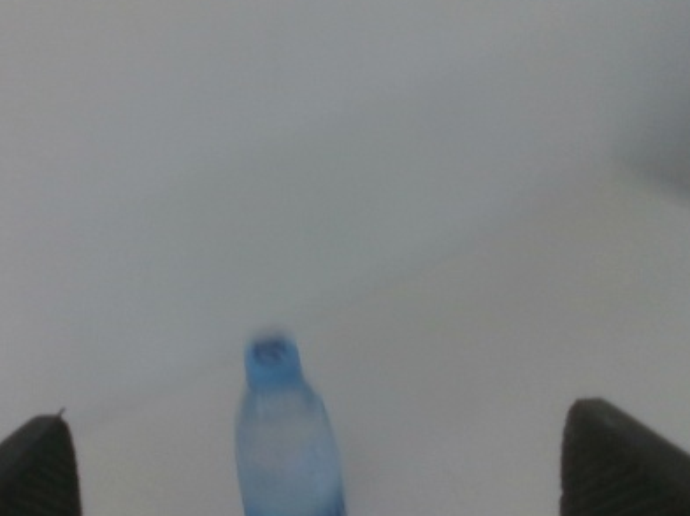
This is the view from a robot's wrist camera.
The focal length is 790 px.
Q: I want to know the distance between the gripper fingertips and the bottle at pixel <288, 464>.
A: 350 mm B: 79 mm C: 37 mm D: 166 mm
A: A
